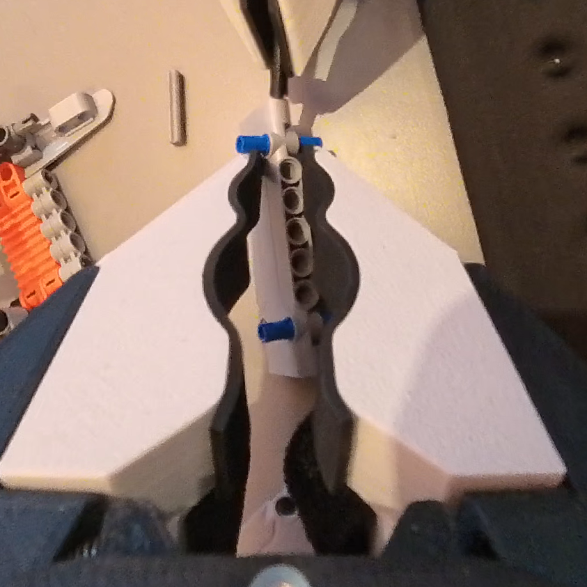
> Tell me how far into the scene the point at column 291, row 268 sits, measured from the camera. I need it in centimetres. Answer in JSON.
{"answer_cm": 14.1}
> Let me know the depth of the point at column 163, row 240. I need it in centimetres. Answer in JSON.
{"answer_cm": 9.9}
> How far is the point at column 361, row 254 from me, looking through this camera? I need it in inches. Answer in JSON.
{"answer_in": 3.8}
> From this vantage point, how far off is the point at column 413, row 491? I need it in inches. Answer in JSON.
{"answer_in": 2.7}
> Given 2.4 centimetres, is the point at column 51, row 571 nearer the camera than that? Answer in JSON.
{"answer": false}
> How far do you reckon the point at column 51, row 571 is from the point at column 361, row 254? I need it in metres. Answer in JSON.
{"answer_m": 0.062}
